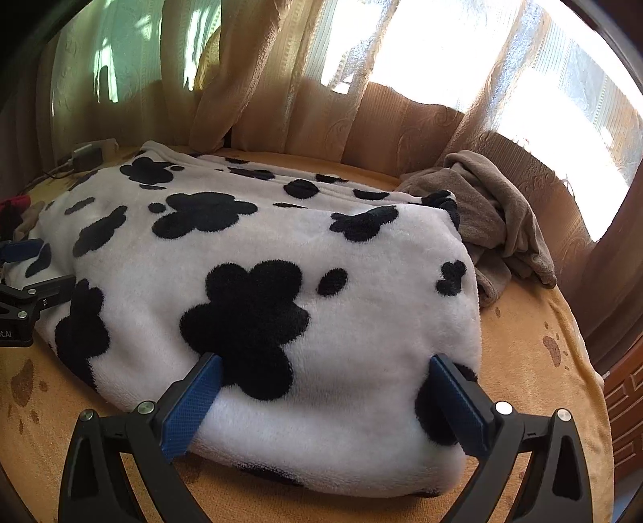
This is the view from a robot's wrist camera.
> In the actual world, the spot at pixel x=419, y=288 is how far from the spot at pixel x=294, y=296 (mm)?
65 mm
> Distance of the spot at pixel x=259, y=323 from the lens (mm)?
109 mm
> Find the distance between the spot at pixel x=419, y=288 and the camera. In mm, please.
123 mm
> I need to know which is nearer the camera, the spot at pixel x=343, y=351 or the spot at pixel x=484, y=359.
the spot at pixel x=343, y=351
